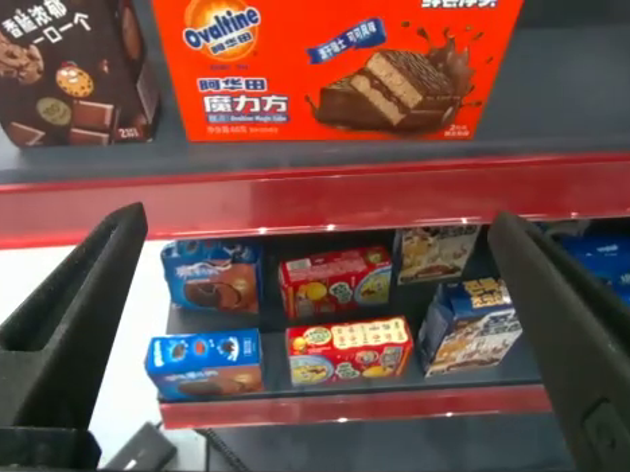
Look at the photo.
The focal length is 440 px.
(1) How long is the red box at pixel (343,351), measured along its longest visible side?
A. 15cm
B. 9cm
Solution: A
